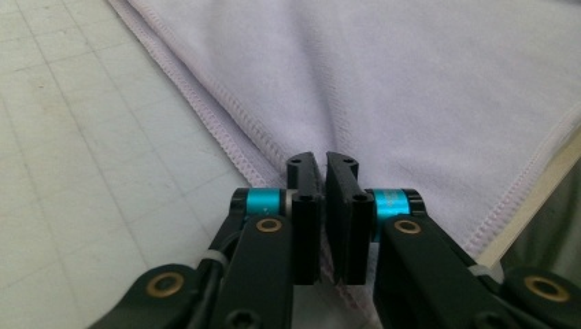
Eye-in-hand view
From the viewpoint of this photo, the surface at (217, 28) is 0.164m away.
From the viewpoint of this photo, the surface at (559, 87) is 0.182m away.
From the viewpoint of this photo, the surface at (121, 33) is 0.157m away.
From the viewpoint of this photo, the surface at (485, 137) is 0.141m away.
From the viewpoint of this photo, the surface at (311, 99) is 0.134m away.
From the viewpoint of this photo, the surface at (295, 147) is 0.109m away.
